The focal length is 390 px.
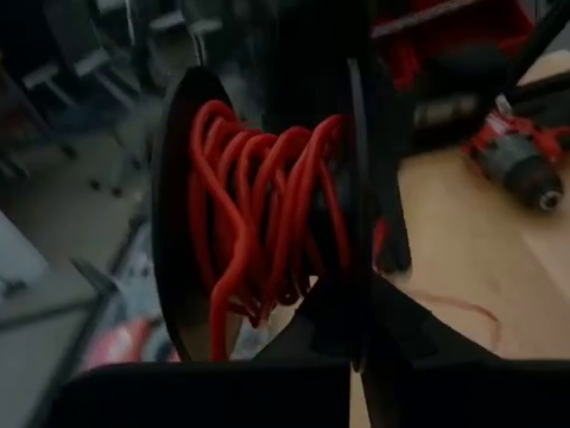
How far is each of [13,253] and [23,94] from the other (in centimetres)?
179.7

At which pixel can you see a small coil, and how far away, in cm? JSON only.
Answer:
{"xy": [259, 226], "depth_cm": 9.3}

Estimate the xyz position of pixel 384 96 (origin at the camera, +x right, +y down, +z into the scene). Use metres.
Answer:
(0.049, -0.058, 0.186)

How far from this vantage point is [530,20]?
1.608 m

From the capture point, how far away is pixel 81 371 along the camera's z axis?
397 millimetres

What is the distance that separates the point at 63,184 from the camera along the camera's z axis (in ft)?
11.032

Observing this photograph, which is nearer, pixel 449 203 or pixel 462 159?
pixel 449 203

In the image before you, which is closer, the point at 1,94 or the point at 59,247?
the point at 59,247

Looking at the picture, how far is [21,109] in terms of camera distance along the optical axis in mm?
3410

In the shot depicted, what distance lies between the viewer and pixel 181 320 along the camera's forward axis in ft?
0.306

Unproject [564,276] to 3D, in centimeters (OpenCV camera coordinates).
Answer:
(23.7, 5.3, 30.2)

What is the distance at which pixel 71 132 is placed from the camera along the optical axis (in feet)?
9.057

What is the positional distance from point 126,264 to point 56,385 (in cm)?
16.2

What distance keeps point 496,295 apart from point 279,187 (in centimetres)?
29.7

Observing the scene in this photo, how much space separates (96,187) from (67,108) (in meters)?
0.589

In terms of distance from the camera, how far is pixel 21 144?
13.272ft

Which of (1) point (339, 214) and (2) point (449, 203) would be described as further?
(2) point (449, 203)

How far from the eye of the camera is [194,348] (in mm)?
96
